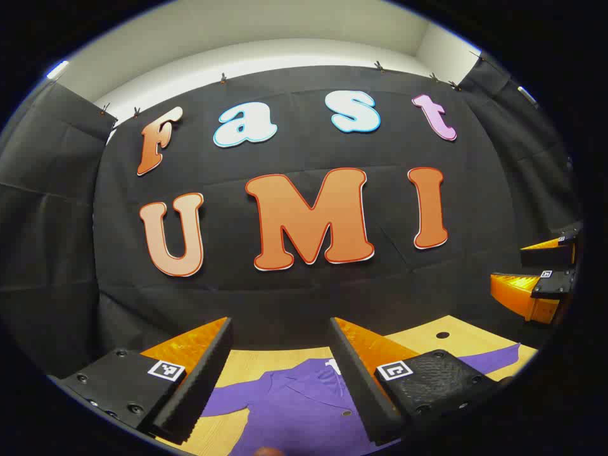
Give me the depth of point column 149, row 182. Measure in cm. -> Roughly 63.3 centimetres from the viewpoint.
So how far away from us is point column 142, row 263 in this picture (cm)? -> It's 62.9 centimetres away.
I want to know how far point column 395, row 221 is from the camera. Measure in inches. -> Approximately 24.2 inches.
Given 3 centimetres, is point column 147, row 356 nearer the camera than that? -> No
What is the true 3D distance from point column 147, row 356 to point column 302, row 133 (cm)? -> Straight line: 72.0 centimetres.
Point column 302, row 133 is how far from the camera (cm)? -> It's roughly 62.5 centimetres from the lens.
